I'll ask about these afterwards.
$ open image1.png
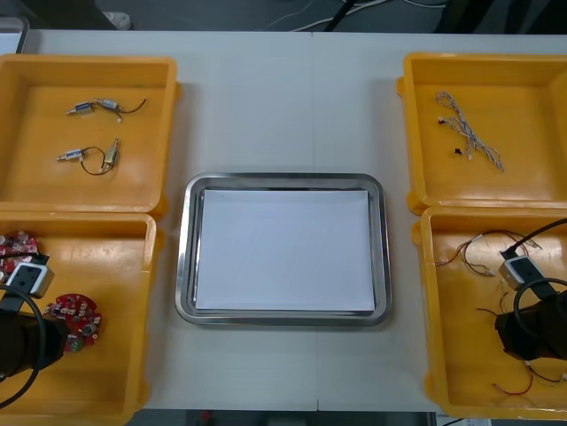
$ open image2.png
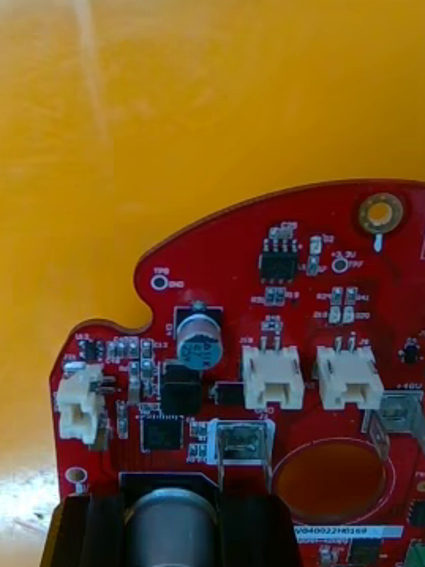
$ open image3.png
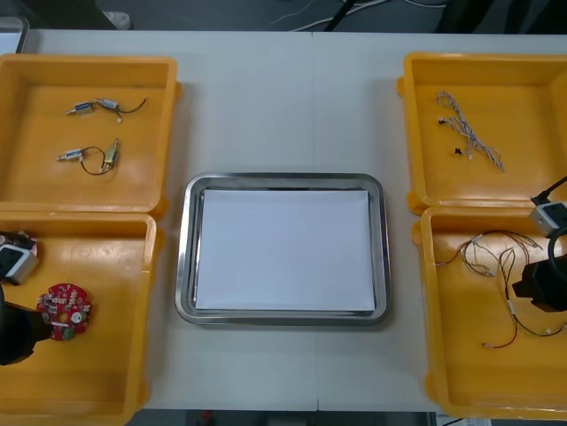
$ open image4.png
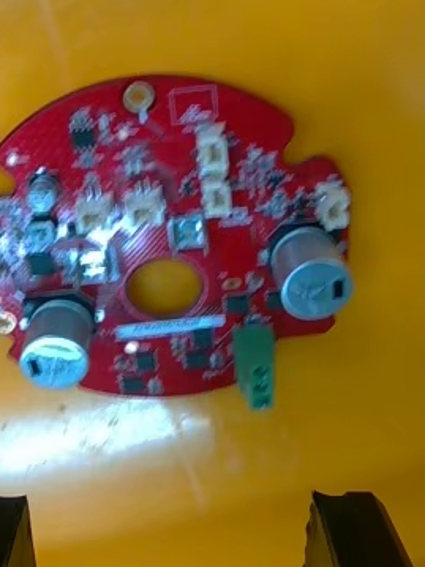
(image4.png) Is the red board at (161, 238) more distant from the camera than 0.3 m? no
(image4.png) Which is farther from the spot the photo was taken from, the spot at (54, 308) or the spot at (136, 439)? The spot at (136, 439) is farther.
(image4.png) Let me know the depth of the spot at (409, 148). The camera is 0.15 m from the spot at (409, 148).
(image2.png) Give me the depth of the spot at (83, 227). Somewhere near 0.11 m.
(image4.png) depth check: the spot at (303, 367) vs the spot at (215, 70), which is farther I think the spot at (303, 367).
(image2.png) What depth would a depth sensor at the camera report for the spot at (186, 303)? The depth is 0.10 m.
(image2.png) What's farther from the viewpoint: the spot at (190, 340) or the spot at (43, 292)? The spot at (43, 292) is further away.
